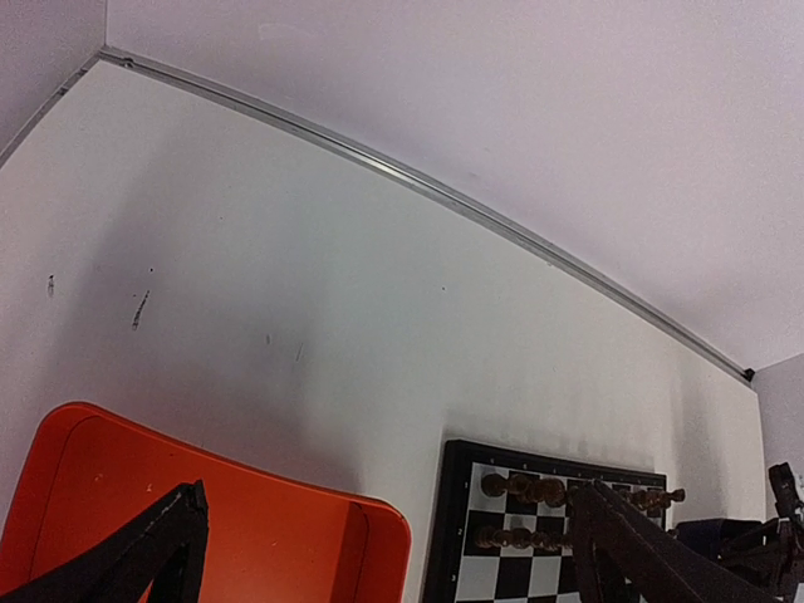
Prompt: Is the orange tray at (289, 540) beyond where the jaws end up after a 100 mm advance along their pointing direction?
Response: no

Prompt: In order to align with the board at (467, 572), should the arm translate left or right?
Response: right

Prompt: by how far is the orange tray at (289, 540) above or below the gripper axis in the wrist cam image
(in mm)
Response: down by 129 mm

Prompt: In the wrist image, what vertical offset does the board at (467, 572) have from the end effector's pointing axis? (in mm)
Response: down by 176 mm

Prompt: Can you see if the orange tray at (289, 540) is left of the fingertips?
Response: yes

